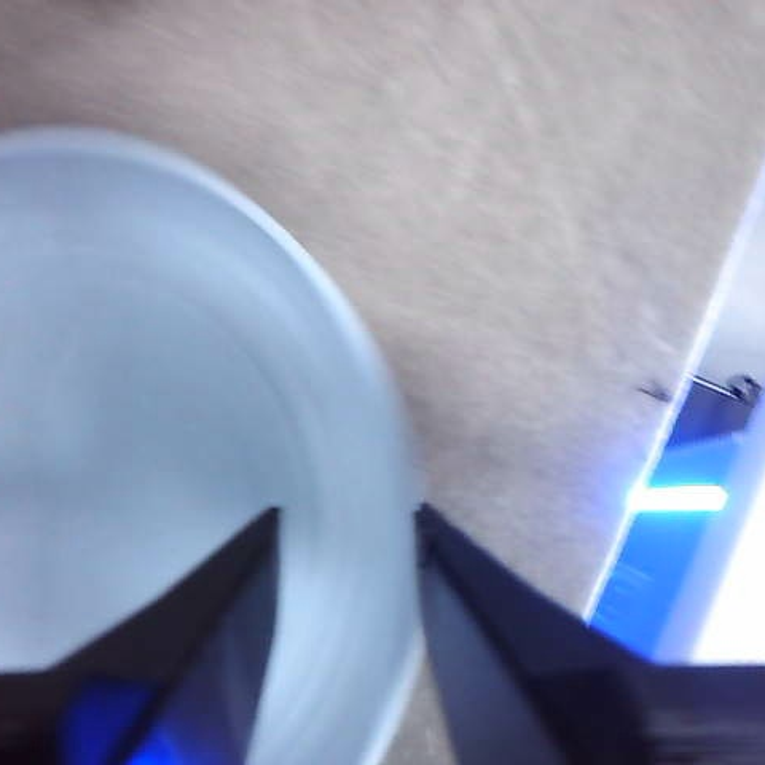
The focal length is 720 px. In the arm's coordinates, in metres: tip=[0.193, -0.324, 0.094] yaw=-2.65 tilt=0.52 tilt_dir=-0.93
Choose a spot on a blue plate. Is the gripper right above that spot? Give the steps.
Blue plate: at (67, 447)
Spot straight below the gripper: (378, 532)
Offset right in the picture ~ -0.088 m
Offset up in the picture ~ 0.026 m
Picture right, in the arm's axes = (cos(yaw), sin(yaw)) = (cos(-2.65), sin(-2.65)) = (-0.882, -0.472)
Picture up, in the arm's axes = (-sin(yaw), cos(yaw)) = (0.472, -0.882)
Move = offset right * picture right + offset up * picture up = -0.088 * (-0.882, -0.472) + 0.026 * (0.472, -0.882) = (0.090, 0.019) m
Goal = tip + move = (0.193, -0.324) + (0.090, 0.019) = (0.283, -0.305) m
Length of the move = sqrt(0.090**2 + 0.019**2) = 0.092 m
Lined up (within 0.02 m)? 0.092 >= 0.02, so no
